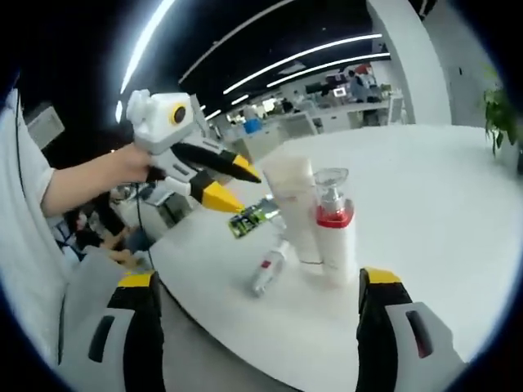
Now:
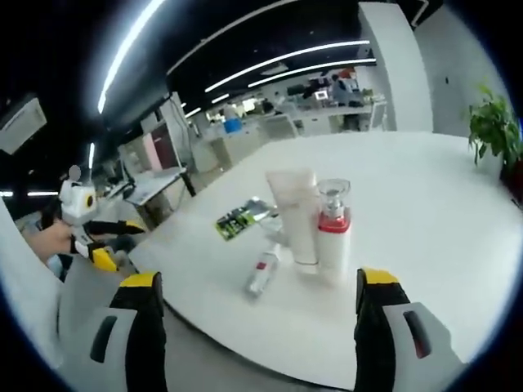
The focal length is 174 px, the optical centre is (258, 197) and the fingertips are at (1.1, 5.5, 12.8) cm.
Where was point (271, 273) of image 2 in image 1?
[275, 272]
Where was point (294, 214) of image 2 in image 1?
[292, 208]
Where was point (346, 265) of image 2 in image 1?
[351, 263]
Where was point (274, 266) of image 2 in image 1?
[279, 265]
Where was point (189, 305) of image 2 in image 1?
[196, 305]
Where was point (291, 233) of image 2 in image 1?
[291, 229]
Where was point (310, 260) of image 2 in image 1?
[314, 259]
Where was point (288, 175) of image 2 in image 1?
[283, 164]
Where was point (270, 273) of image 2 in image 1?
[274, 273]
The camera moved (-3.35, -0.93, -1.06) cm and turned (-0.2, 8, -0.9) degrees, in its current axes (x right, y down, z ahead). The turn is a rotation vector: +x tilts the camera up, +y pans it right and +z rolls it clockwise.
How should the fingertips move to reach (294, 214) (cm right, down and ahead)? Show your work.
Match in image 1: (292, 208)
Lens distortion: small
Corrected for the turn = (292, 208) rotated by (0.2, -8, 0.9) degrees = (267, 208)
Shift in x = 267 - 294 = -27 px
Pixels from centre = 267 - 258 = 9 px
Depth = (focal length * move right - pixels from centre * move ahead) / shift = (174 * (-3.35) - 9 * (-1.06)) / (-27) = (-582.9 - (-9.54)) / (-27) = -573.36 / (-27) = 21.2 cm
Right of the camera = (x - centre x) * depth / focal length = (294 - 258) * 21.2 / 174 = 4.4 cm
Down from the camera = (y - centre y) * depth / focal length = (214 - 197) * 21.2 / 174 = 2.1 cm
Offset = (right, down, depth) - fingertips = (4.4, 2.1, 21.2) - (1.1, 5.5, 12.8) = (3.3, -3.4, 8.4) cm
Would the fingertips close on that exact spot? no
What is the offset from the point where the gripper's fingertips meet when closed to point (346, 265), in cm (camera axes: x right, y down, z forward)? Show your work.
Match in image 1: (351, 263)
Lens distortion: large, but it mostly cancels out here
Corrected for the turn = (351, 263) rotated by (0.2, -8, 0.9) degrees = (321, 260)
Shift in x = 321 - 346 = -25 px
Pixels from centre = 321 - 258 = 63 px
Depth = (focal length * move right - pixels from centre * move ahead) / shift = (174 * (-3.35) - 63 * (-1.06)) / (-25) = (-582.9 - (-66.78)) / (-25) = -516.12 / (-25) = 20.6 cm
Right of the camera: about 12.2 cm
Down from the camera: about 9.4 cm
Offset = (right, down, depth) - fingertips = (12.2, 9.4, 20.6) - (1.1, 5.5, 12.8) = (11.1, 3.9, 7.8) cm
Would the fingertips close on that exact spot? no
